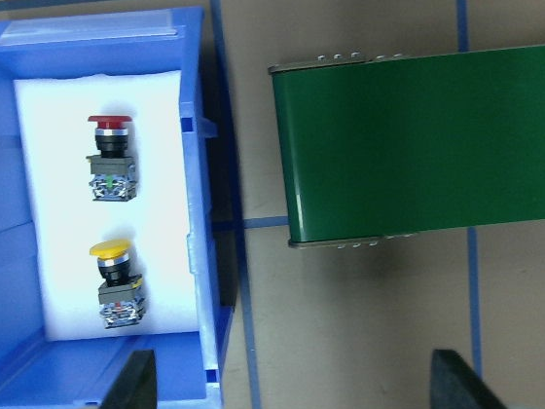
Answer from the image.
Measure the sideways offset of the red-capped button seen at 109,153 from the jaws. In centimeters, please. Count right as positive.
-15
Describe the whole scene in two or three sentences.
A blue plastic bin on the left holds two push-button switches, one with a red cap and one with a yellow cap, lying on a white sheet. To the right is a green conveyor belt above a brownish surface marked with blue lines. Dark gripper fingers show at the bottom edge of the view.
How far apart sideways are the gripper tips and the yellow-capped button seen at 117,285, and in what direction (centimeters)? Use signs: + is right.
-15
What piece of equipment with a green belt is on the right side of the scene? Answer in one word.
Conveyor
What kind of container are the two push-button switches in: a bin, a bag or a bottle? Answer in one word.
Bin
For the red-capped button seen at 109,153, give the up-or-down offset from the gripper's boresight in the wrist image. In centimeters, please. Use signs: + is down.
-7
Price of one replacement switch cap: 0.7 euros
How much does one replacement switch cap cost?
One replacement switch cap costs 0.7 euros.
